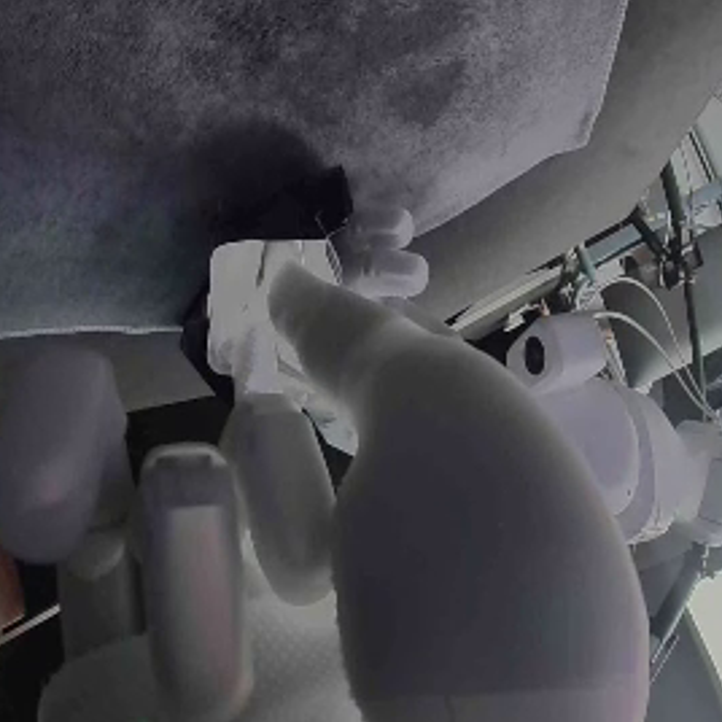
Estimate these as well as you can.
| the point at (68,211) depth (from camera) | 0.10 m |
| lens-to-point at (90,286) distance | 0.14 m |
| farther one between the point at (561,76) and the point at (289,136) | the point at (561,76) |
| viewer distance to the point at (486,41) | 0.13 m |
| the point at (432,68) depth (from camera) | 0.13 m |
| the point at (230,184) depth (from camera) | 0.14 m |
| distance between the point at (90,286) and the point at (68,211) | 0.05 m |
